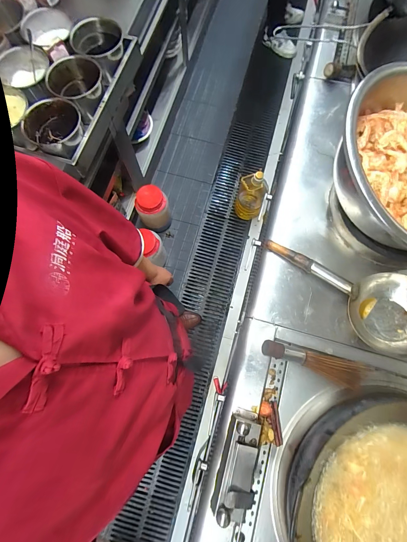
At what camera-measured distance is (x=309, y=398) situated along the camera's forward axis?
703 millimetres

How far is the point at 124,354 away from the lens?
0.317 m

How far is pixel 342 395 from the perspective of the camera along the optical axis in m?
0.701

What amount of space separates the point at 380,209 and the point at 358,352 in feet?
1.249

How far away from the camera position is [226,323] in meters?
1.513

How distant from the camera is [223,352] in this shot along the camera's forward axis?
1483 mm

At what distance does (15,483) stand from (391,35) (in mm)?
1226

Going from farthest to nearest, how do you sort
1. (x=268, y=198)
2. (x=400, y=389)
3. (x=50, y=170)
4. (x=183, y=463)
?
(x=183, y=463), (x=268, y=198), (x=400, y=389), (x=50, y=170)

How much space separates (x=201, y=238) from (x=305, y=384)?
1.091 meters

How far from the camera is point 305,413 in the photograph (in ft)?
2.316

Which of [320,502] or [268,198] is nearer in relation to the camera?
[320,502]

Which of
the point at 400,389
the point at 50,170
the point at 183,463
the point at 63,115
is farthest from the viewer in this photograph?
the point at 183,463

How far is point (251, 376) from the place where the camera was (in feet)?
2.249

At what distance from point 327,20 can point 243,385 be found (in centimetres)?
128.8

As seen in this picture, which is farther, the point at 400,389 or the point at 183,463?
the point at 183,463

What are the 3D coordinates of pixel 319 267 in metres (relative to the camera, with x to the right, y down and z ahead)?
(0.304, -0.010, 0.701)

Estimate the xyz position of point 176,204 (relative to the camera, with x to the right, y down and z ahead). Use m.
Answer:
(-0.170, -0.416, 1.668)

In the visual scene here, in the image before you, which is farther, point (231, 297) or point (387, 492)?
point (231, 297)

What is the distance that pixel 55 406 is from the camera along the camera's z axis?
0.745 ft

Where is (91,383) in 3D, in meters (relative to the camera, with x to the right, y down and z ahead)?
(-0.112, 0.112, 0.267)

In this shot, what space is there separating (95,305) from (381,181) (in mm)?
627

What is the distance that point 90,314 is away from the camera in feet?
0.893

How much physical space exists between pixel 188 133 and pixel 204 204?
1.873ft
